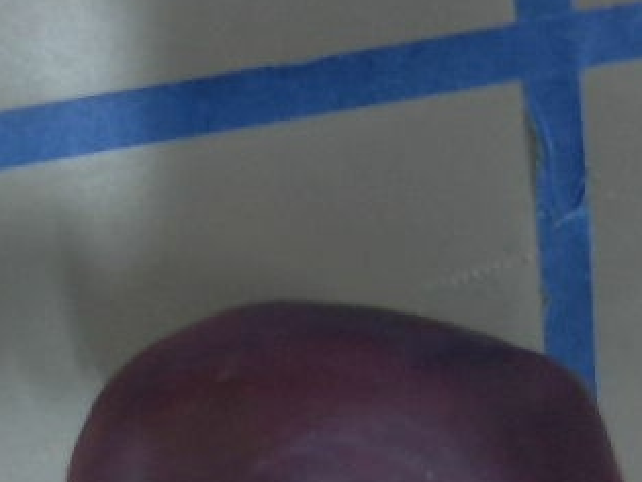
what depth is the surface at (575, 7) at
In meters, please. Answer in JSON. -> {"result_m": 0.164}
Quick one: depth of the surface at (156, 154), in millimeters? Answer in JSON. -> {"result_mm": 163}
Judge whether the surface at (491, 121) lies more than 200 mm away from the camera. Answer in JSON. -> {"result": false}
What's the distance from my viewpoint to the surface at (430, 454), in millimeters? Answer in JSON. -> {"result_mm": 136}
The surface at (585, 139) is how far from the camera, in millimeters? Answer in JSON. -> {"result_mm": 172}
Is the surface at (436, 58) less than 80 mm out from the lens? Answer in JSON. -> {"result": false}
